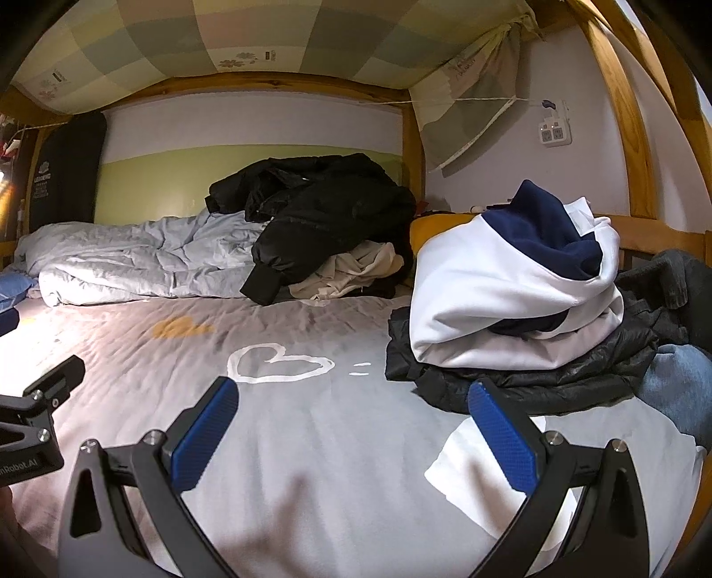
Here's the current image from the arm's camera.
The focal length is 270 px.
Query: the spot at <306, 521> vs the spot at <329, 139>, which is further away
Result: The spot at <329, 139>
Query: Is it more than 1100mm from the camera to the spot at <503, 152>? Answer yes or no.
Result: No
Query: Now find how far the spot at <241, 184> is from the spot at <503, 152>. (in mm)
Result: 890mm
